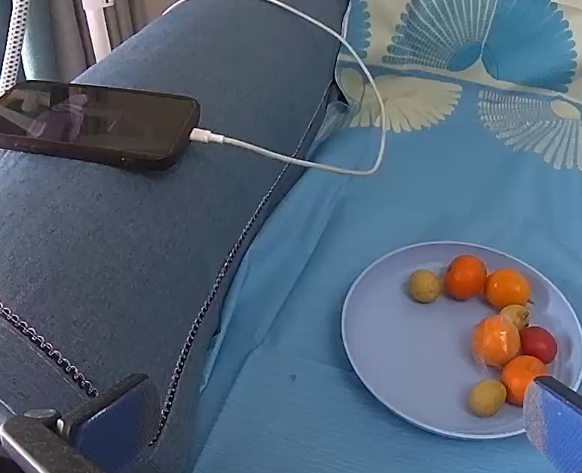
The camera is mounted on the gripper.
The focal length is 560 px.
Operator: Under 37 centimeters from the camera, the spot at (442,106)? Answer yes or no.
Robot: no
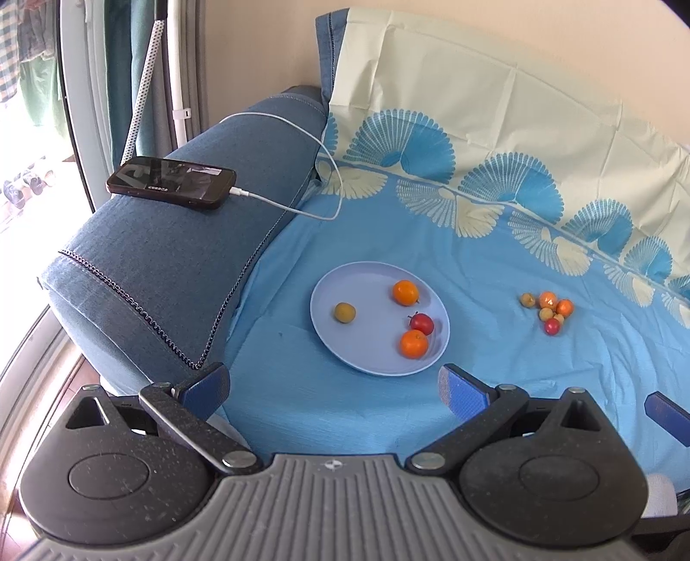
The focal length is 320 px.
Operator: Under 60 centimeters from the camera, the spot at (108,247)? Answer yes or no.
Robot: yes
